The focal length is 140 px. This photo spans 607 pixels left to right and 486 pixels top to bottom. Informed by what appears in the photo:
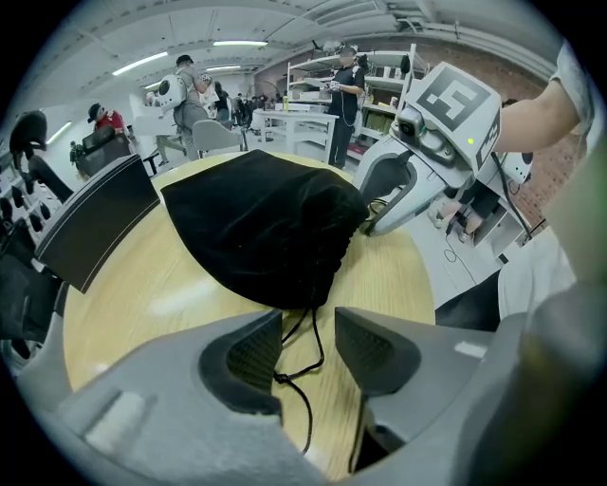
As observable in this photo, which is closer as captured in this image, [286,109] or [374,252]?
[374,252]

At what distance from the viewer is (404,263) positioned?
5.92 inches

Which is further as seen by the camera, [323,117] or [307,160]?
[323,117]

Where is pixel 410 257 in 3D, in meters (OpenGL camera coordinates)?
(0.131, -0.024, -0.156)

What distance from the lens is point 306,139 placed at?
128.4 cm

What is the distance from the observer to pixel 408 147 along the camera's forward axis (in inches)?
4.85

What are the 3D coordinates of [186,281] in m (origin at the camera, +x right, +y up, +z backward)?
(-0.117, -0.042, -0.114)

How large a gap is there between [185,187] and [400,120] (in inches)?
13.05

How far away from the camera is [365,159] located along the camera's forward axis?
0.16 metres

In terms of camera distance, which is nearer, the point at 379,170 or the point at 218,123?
the point at 379,170

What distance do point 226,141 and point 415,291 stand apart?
1.52 m

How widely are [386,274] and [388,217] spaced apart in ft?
0.20

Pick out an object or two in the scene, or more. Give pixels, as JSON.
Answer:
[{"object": "bag", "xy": [257, 228]}]

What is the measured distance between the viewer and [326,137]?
4.452 ft

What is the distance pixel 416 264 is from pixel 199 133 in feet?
5.13

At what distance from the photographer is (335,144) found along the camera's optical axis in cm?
163.8

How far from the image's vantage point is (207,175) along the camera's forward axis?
23.2cm

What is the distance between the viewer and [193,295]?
107 millimetres
